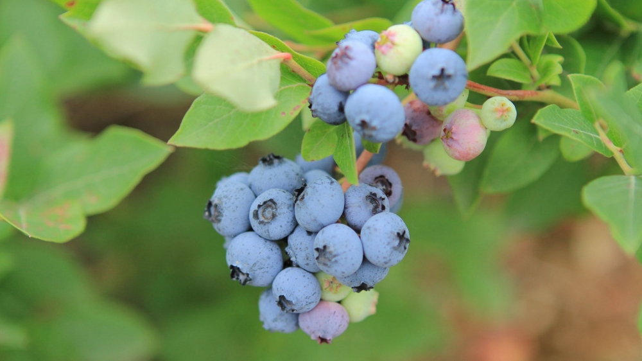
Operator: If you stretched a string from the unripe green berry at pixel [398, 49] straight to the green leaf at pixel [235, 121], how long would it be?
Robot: Roughly 0.047 meters.
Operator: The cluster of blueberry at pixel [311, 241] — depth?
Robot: Roughly 0.185 meters.
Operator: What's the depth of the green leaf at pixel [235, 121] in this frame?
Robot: Roughly 0.183 meters.
